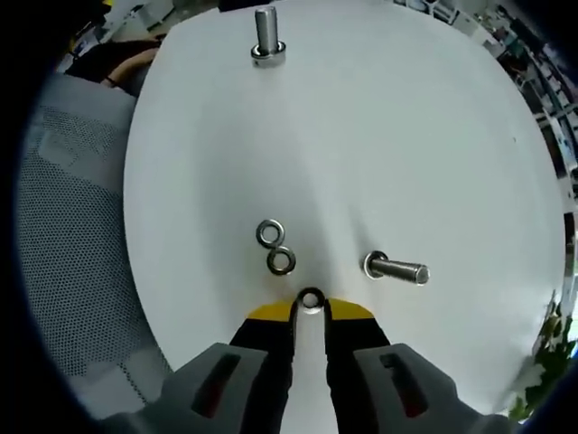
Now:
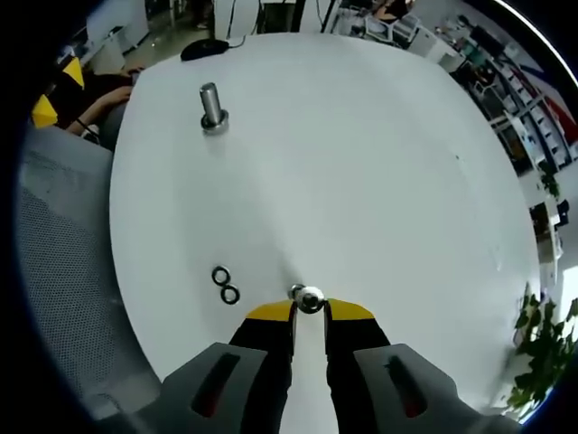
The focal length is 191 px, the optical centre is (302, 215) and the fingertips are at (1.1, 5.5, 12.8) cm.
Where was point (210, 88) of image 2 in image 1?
[269, 9]
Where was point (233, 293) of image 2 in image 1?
[286, 259]
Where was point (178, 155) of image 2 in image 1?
[219, 88]
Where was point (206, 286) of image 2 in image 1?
[233, 256]
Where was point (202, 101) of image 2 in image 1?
[257, 25]
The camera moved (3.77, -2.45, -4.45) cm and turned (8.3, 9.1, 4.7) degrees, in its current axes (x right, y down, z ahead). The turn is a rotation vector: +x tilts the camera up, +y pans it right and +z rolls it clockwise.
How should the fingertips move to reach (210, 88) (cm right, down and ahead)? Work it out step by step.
In image 1: (269, 9)
Lens distortion: too large to triangulate
Depth by eye ≈ 14.9 cm
Right of the camera ≈ -9.5 cm
Down from the camera ≈ -13.2 cm
From the fingertips = (right, down, depth) − fingertips = (-9.5, -13.2, 14.9) − (1.1, 5.5, 12.8) = (-10.6, -18.7, 2.1) cm
If I closed now, would that point be between the fingertips? no
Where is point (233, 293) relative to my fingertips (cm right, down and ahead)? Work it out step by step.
In image 1: (286, 259)
Lens distortion: too large to triangulate
Depth by eye ≈ 16.2 cm
Right of the camera ≈ -6.5 cm
Down from the camera ≈ 7.4 cm
From the fingertips = (right, down, depth) − fingertips = (-6.5, 7.4, 16.2) − (1.1, 5.5, 12.8) = (-7.6, 1.9, 3.4) cm
If I closed now, would that point be between the fingertips? no
